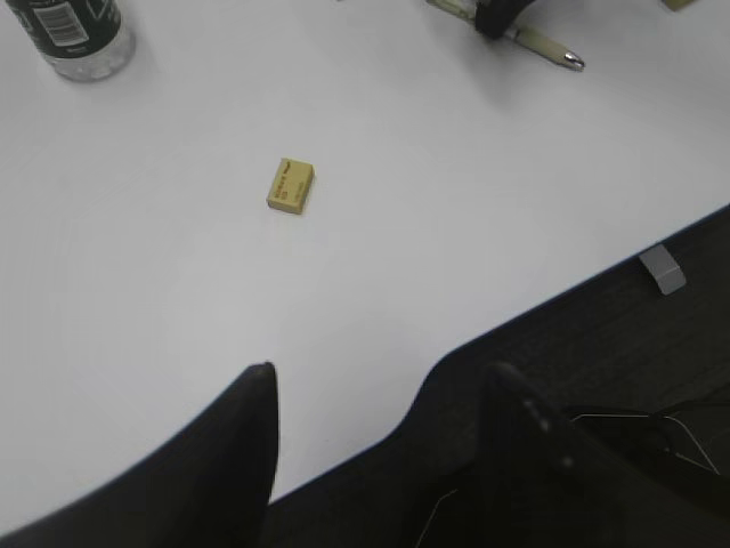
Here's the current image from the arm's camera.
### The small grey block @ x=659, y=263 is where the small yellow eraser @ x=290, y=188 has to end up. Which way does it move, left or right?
right

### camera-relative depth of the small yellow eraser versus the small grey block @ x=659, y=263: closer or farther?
closer

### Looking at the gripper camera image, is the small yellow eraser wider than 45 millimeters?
no

